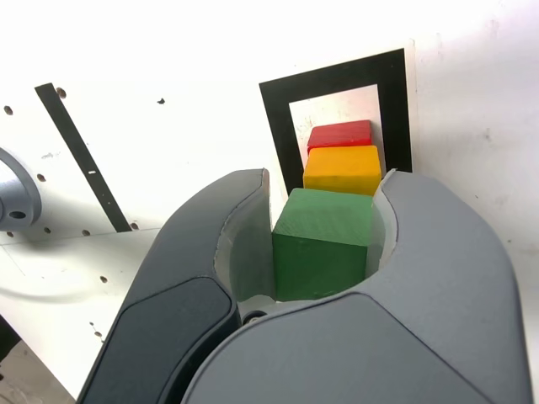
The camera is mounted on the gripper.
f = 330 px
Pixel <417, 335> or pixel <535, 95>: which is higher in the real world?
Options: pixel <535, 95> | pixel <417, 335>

pixel <417, 335>

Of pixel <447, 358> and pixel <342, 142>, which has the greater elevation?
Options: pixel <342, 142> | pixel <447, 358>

pixel <447, 358>

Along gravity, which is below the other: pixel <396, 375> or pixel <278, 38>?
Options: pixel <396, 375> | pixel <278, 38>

pixel <278, 38>

